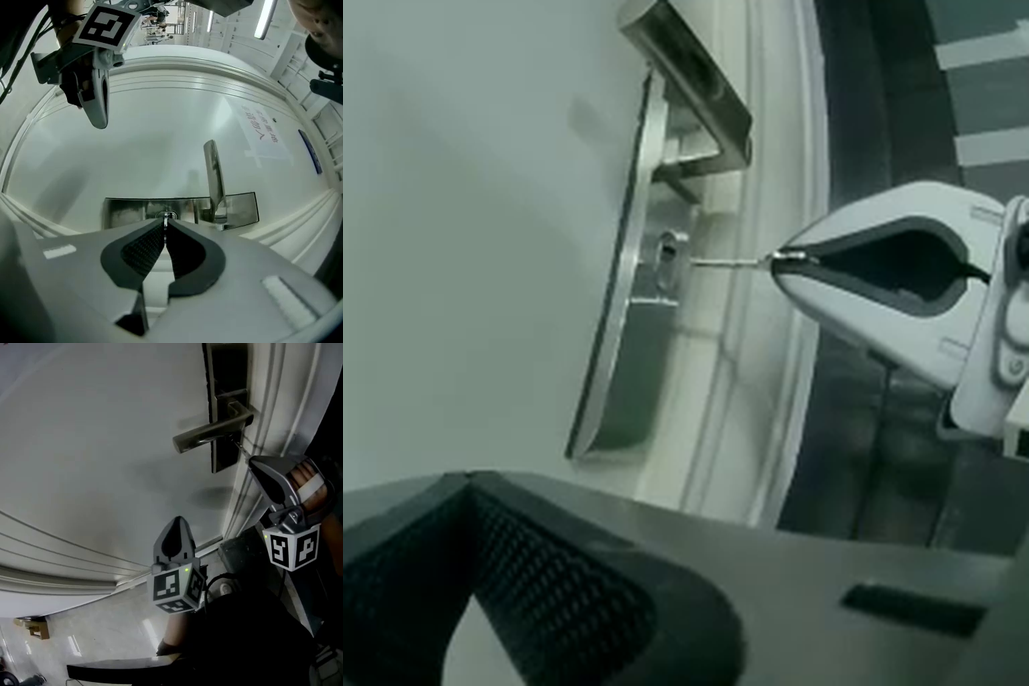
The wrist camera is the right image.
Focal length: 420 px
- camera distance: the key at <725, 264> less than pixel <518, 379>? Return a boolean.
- False
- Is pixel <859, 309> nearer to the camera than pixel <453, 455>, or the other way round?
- Pixel <453, 455>.
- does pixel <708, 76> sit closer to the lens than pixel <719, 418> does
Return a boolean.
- True
